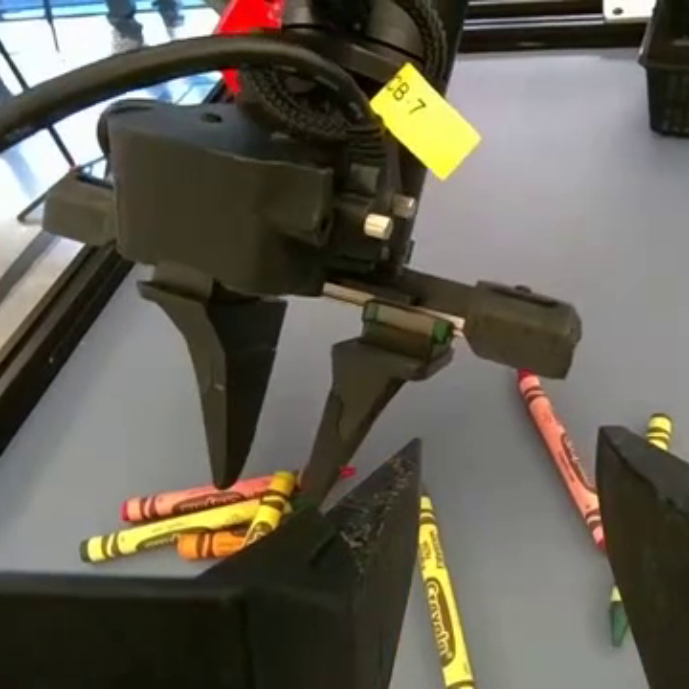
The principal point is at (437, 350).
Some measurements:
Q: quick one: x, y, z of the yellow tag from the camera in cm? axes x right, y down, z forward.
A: -0.5, -6.4, 16.7
